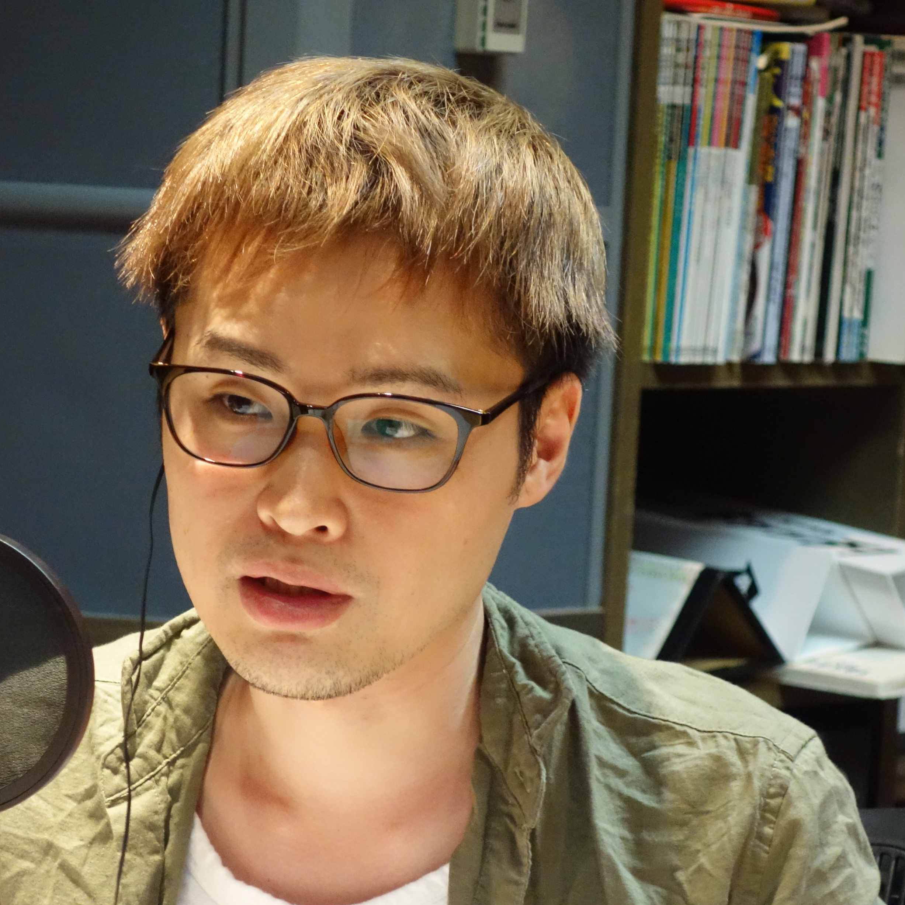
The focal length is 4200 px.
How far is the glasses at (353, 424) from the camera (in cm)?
169.5
